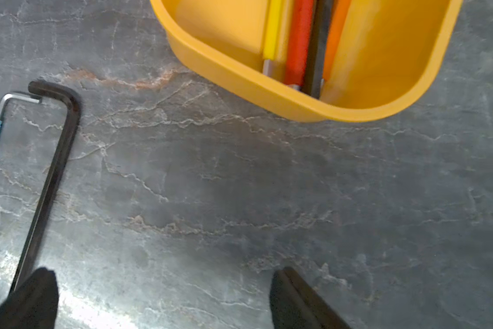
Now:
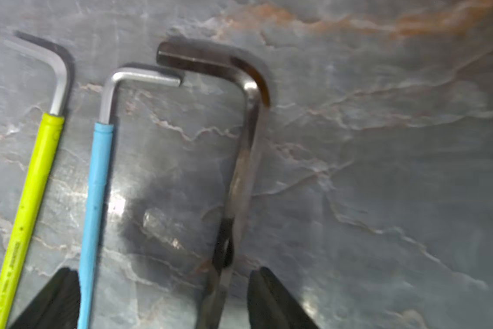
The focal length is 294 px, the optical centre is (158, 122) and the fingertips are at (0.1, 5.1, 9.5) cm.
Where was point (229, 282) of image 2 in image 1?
[51, 205]
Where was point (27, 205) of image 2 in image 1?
out of view
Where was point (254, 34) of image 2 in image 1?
[77, 82]
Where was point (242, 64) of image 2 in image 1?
[68, 94]
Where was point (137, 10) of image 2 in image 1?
[24, 66]
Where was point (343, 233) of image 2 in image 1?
[109, 177]
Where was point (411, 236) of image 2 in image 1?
[139, 178]
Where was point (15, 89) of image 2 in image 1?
out of view
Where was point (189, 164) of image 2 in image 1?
[40, 143]
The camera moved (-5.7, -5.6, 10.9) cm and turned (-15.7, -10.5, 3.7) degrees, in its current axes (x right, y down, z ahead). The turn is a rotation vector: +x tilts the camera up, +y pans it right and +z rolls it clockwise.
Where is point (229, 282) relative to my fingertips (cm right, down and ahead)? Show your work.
Match in image 1: (51, 205)
Lens distortion: small
With the camera's turn undone = (51, 205) rotated by (15.7, 10.5, -3.7) degrees = (114, 125)
Shift in y = 125 - 282 = -157 px
Pixels from centre = 125 - 122 = 3 px
Depth = (focal length * move down - pixels from centre * move ahead) / shift = (294 * (-5.6) - 3 * 10.9) / (-157) = (-1646.4 - 32.7) / (-157) = -1679.1 / (-157) = 10.7 cm
Right of the camera: about 2.6 cm
Down from the camera: about 5.5 cm
From the fingertips = (right, down, depth) - fingertips = (2.6, 5.5, 10.7) - (0.1, 5.1, 9.5) = (2.5, 0.4, 1.2) cm
Between the fingers? maybe
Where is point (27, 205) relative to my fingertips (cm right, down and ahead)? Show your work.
Match in image 1: out of view, so can't triangulate
Estimated depth: about 11.8 cm
Right of the camera: about -5.3 cm
Down from the camera: about 3.1 cm
From the fingertips = (right, down, depth) - fingertips = (-5.3, 3.1, 11.8) - (0.1, 5.1, 9.5) = (-5.4, -2.0, 2.3) cm
Between the fingers? no
